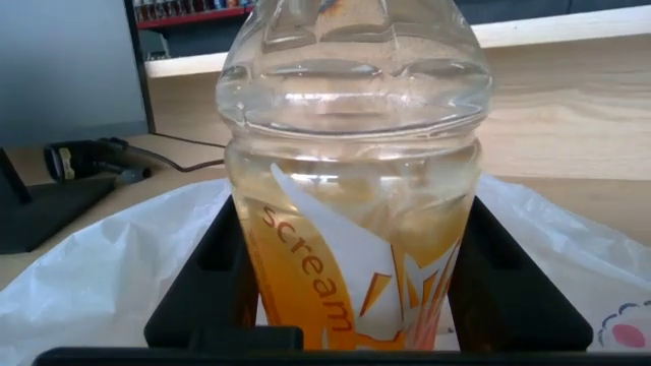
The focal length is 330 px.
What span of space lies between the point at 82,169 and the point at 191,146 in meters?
0.21

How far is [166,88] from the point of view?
0.50 meters

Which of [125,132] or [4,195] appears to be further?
[4,195]

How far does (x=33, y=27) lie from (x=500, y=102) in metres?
0.52

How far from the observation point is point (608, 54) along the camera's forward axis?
1.084ft

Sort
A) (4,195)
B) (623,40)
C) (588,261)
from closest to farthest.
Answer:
(588,261), (623,40), (4,195)

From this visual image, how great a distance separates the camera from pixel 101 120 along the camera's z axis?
36.7 centimetres

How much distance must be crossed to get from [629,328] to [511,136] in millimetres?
281

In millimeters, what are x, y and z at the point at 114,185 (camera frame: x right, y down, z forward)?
(-328, 3, 510)

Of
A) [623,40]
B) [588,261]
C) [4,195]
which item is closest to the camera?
[588,261]

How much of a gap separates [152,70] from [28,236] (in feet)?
0.79

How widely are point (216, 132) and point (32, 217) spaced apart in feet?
0.85

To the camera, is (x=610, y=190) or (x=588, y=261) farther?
(x=610, y=190)

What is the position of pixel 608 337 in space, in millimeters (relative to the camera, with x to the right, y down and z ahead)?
(133, 72, 155)

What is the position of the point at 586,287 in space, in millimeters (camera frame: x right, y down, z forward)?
(123, 49, 156)

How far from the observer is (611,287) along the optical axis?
5.96 inches

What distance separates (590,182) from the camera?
0.37 m

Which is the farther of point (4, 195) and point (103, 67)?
point (4, 195)

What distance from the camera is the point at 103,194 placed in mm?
481

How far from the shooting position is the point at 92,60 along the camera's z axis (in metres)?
0.35

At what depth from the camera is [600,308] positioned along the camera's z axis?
155mm

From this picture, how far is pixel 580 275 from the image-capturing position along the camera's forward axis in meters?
0.16

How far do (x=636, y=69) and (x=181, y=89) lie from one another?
0.55 metres
